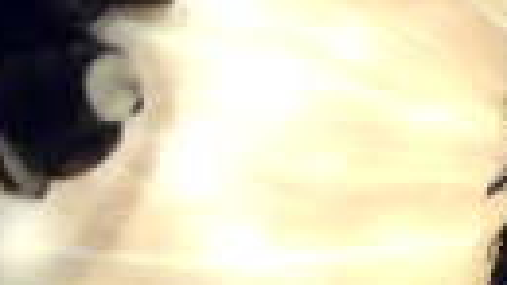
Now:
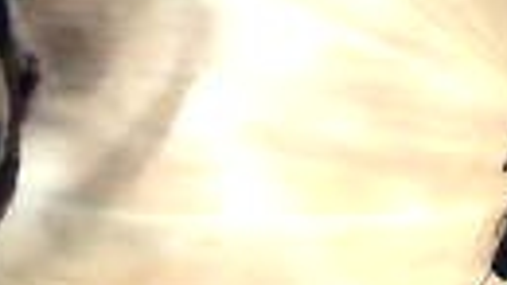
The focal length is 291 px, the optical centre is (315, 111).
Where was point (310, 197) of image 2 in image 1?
[300, 236]
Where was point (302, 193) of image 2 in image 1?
[292, 233]
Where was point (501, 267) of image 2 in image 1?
out of view
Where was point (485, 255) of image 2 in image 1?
[480, 279]
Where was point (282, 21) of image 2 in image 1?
[265, 70]
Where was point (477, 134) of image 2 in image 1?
[459, 163]
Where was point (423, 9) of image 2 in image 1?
[395, 50]
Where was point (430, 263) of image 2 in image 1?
out of view
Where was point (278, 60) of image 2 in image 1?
[263, 107]
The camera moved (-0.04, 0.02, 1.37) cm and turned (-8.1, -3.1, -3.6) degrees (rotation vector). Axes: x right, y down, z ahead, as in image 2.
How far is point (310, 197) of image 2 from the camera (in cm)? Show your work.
Same point in image 1: (300, 236)
Lens distortion: too large to triangulate
Estimated depth ≈ 24.0 cm
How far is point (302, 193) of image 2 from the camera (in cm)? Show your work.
Same point in image 1: (292, 233)
Lens distortion: small
Without the rotation = (292, 233) rotated by (8.1, 3.1, 3.6) degrees = (303, 186)
Parallax in y = 186 - 193 = -7 px, too small to triangulate
Estimated depth ≈ 23.6 cm
